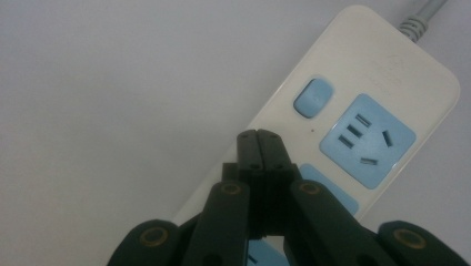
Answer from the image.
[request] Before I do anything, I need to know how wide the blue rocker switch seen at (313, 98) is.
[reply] 1.3 centimeters.
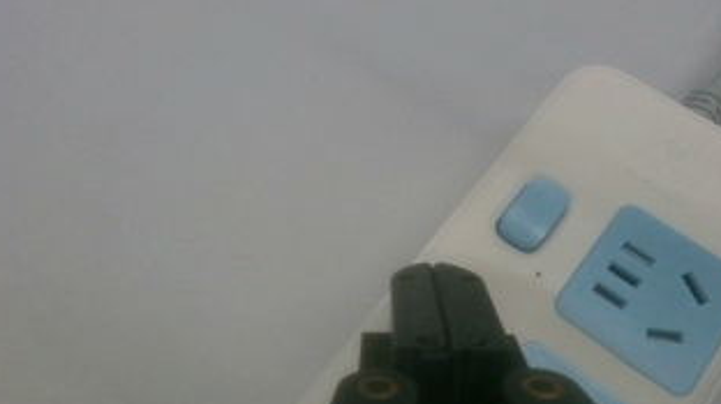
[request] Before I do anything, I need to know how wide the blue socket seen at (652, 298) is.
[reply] 3.4 centimeters.
